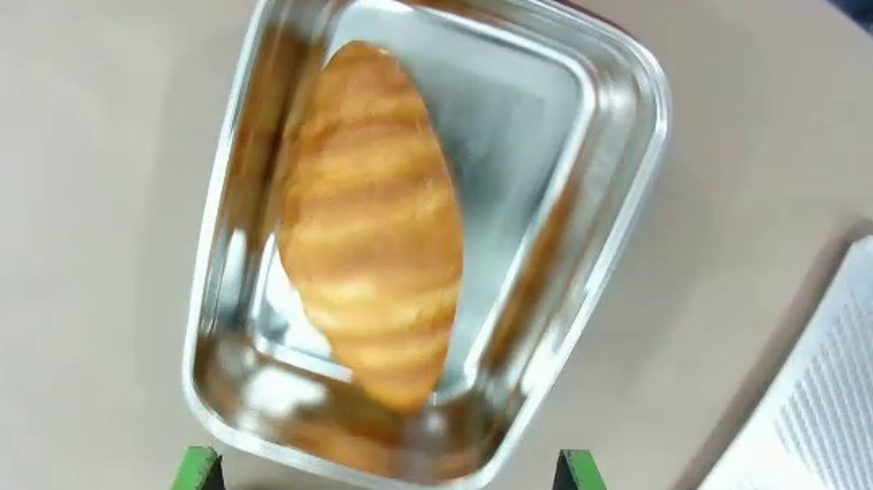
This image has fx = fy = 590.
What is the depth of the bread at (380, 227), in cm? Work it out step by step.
True span: about 6.3 cm
Opposite edges: (281, 227), (461, 227)
Span in pixels = 461 - 281 = 180 px
Depth = focal length * true span / span in pixels = 590 * 6.3 / 180 = 20.6 cm
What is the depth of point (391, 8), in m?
0.196
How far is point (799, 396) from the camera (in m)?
0.257
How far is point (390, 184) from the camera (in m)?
0.190
